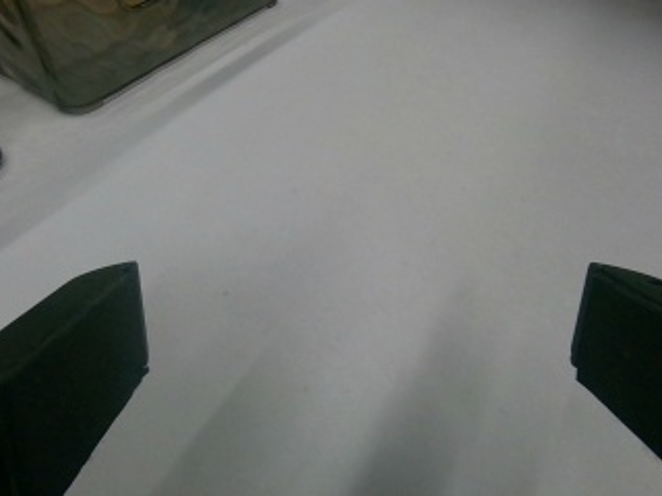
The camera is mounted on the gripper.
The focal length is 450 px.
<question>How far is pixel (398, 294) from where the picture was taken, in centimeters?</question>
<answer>14.9 centimeters</answer>
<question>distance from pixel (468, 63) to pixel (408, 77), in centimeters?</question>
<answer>4.2 centimeters</answer>
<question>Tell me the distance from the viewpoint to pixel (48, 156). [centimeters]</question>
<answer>16.8 centimeters</answer>
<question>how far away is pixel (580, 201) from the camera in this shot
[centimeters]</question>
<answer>18.9 centimeters</answer>
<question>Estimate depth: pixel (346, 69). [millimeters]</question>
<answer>230 millimeters</answer>
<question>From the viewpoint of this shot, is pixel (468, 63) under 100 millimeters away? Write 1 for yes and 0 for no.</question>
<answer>0</answer>
